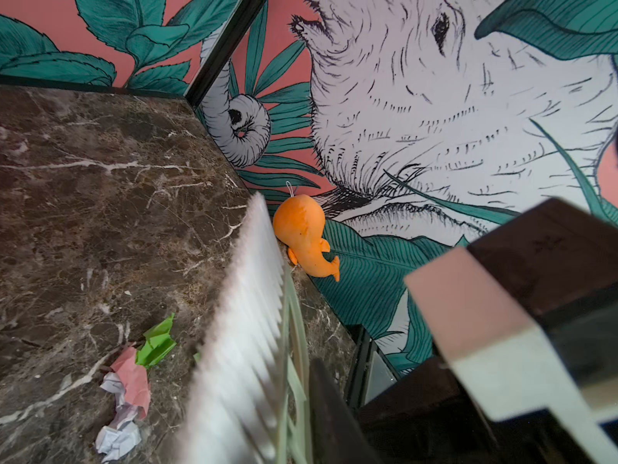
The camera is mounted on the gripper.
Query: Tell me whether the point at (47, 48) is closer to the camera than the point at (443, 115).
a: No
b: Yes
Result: b
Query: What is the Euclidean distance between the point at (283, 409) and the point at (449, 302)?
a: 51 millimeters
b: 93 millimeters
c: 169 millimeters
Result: a
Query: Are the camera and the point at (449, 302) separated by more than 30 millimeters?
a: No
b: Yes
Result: b
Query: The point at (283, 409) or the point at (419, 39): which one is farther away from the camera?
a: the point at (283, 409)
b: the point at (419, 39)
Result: b
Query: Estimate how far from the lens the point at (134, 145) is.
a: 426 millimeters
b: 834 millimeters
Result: a
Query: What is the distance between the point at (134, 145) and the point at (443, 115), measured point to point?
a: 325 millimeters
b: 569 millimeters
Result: b
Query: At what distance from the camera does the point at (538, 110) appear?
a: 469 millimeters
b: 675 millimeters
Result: a
